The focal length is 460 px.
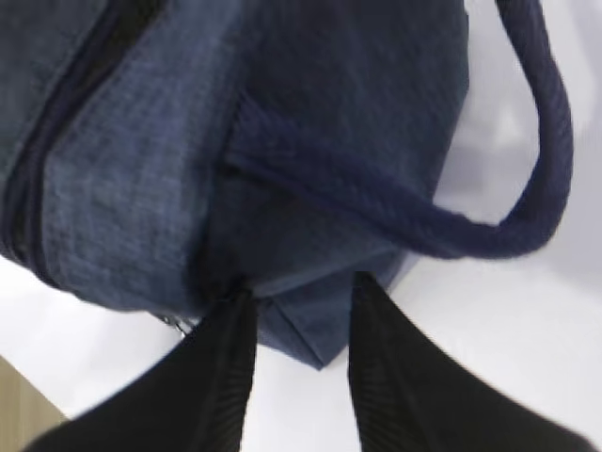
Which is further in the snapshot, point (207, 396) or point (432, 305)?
point (432, 305)

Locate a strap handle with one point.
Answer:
(530,188)

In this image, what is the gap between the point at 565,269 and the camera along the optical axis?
0.744 ft

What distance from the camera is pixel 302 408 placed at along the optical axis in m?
0.261

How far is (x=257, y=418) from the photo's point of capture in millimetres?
271

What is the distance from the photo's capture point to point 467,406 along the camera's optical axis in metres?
0.065

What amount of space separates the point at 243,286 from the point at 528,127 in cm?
21.6

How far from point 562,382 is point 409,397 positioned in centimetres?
18.4

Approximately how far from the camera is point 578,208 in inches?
9.20

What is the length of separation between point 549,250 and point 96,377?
30.7 centimetres

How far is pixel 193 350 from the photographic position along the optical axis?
0.268 ft

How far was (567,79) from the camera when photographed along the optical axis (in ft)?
0.853

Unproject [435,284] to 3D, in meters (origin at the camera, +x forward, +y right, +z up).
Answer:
(0.252, 0.072, -0.041)

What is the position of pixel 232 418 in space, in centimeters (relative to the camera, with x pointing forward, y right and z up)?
(8.6, -1.3, -3.9)

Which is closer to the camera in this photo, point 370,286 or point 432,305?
point 370,286

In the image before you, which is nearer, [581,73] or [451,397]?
[451,397]

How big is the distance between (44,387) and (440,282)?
11.88 inches

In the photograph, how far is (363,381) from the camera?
96 millimetres
